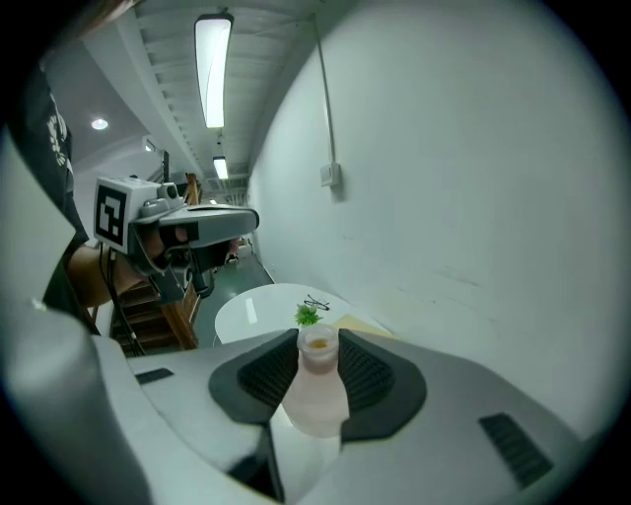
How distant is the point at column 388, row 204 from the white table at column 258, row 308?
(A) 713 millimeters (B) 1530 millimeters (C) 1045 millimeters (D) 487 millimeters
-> (A)
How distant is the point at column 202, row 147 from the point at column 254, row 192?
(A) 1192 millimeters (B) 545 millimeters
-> (A)
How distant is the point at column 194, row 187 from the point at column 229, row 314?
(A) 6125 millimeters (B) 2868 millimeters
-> (B)
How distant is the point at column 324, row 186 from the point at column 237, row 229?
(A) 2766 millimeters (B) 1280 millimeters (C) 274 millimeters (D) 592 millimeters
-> (D)
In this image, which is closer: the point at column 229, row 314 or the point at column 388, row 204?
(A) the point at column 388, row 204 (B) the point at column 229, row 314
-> (A)
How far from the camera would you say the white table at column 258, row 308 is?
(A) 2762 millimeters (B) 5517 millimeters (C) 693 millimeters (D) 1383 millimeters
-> (C)
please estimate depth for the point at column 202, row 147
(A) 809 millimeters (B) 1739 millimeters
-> (B)
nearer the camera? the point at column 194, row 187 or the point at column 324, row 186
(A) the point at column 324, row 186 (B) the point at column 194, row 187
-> (A)
